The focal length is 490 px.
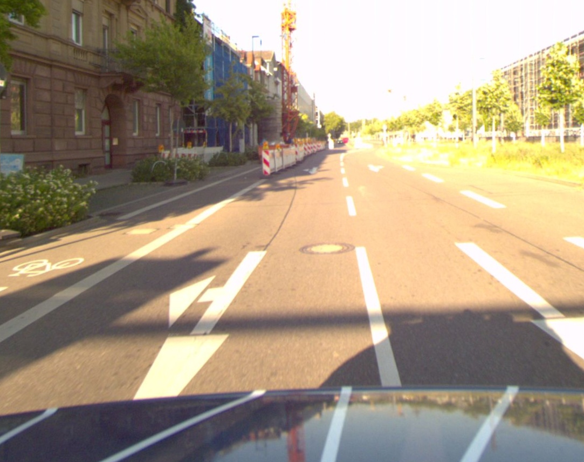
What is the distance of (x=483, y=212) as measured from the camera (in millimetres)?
10105

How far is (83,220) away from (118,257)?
2.95 m

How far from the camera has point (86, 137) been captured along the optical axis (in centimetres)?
2082

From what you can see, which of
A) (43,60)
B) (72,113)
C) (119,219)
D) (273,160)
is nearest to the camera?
(119,219)

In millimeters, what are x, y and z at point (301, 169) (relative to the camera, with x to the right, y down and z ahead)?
(628, -3315, 25984)

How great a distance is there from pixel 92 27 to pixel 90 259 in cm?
1628

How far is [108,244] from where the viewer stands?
915cm

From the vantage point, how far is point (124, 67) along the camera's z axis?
64.6ft

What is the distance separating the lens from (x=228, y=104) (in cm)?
2986

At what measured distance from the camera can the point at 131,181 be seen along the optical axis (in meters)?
18.8

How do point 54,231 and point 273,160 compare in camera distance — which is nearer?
point 54,231

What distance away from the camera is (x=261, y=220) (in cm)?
1068

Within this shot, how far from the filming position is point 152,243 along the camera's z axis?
902cm

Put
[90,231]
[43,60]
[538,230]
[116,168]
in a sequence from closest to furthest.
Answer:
[538,230], [90,231], [43,60], [116,168]

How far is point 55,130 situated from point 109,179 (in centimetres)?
274

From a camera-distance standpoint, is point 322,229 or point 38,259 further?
point 322,229

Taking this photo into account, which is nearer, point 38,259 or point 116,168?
point 38,259

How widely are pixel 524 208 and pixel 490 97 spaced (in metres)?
20.8

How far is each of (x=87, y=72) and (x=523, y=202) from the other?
17246 millimetres

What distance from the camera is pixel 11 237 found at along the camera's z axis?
8720mm

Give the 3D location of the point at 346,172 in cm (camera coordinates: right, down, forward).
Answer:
(258, -271, 2235)

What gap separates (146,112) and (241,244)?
20224 mm

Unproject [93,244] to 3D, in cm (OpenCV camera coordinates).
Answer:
(-340, 16, 923)
